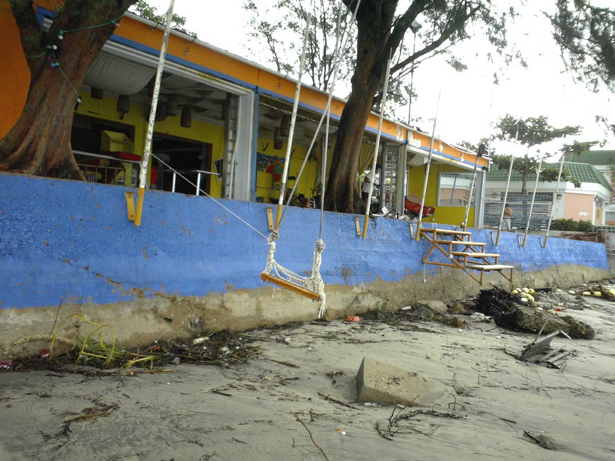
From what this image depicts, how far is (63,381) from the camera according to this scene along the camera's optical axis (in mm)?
3354

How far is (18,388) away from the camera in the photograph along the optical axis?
3.12 meters

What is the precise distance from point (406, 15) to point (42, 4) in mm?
5176

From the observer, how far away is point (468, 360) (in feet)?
16.6

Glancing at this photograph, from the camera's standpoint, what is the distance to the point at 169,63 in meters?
6.83

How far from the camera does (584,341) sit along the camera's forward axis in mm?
6816

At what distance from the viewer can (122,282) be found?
14.5 feet

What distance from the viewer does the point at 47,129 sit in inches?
168

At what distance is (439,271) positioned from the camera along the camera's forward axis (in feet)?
30.0

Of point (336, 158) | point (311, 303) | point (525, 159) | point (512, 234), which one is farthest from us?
point (525, 159)

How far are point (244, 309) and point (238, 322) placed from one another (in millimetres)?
186

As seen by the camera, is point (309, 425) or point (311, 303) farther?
point (311, 303)

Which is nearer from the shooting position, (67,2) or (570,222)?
(67,2)

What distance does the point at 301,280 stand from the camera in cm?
498

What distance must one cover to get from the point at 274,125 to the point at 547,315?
705 centimetres

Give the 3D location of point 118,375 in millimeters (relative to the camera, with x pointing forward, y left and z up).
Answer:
(3582, 1392, -1067)

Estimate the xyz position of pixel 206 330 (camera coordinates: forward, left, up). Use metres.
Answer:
(5.04, 1.04, -1.04)

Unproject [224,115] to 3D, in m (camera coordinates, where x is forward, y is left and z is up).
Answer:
(8.84, 1.51, 2.09)

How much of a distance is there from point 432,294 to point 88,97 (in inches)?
287

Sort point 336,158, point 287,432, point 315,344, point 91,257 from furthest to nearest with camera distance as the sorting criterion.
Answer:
point 336,158 → point 315,344 → point 91,257 → point 287,432

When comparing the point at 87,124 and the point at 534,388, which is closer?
the point at 534,388

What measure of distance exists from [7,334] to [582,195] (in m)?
31.8

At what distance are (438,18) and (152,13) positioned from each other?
7.44m
